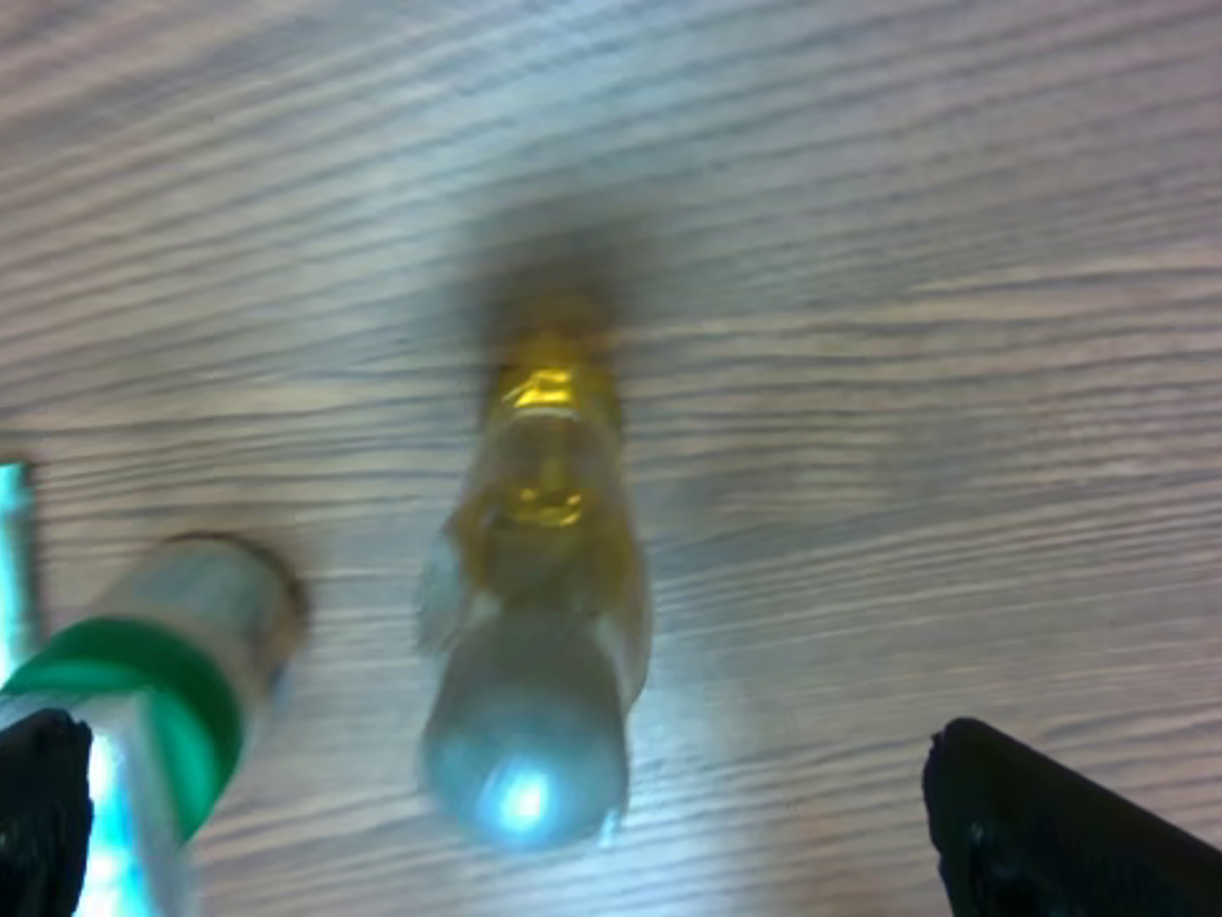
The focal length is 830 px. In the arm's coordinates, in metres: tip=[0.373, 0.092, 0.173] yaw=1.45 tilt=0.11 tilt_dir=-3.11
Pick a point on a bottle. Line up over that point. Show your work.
Bottle: pixel (535, 622)
Going straight down, the gripper lands at: (539, 528)
Error right in the image ≈ 0.000 m
Error up in the image ≈ -0.005 m
Image right, in the arm's axes = (cos(yaw), sin(yaw)) = (cos(1.45), sin(1.45)) = (0.121, 0.993)
Image up, in the arm's axes = (-sin(yaw), cos(yaw)) = (-0.993, 0.121)
Move = error right × image right + error up × image up = 0.000 × (0.121, 0.993) + (-0.005) × (-0.993, 0.121) = (0.005, -0.001) m
Target = tip + move = (0.373, 0.092) + (0.005, -0.001) = (0.378, 0.091) m
Distance to move = √(0.005² + (-0.001)²) = 0.005 m
Already lined up (within 0.02 m)? 0.005 < 0.02, so yes
